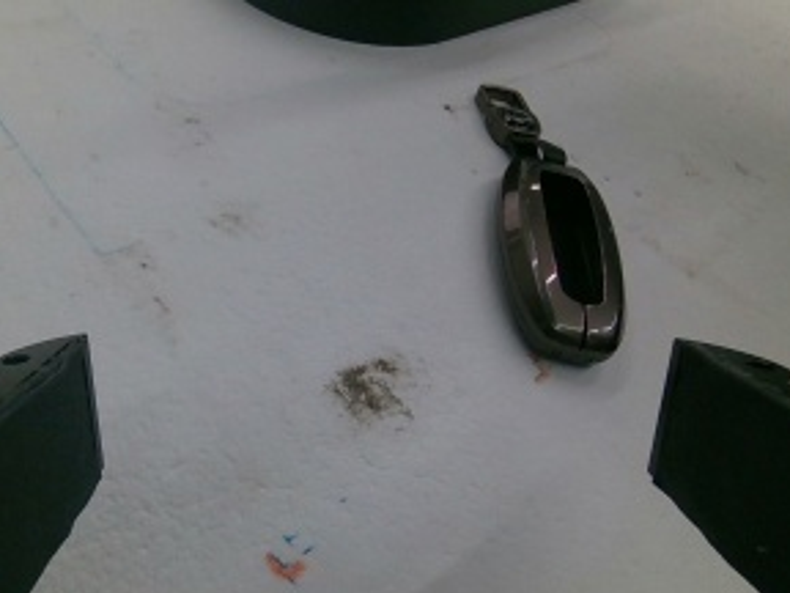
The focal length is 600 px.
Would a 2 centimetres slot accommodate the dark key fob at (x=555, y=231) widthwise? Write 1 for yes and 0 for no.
0
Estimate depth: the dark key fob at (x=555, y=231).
20.0 centimetres
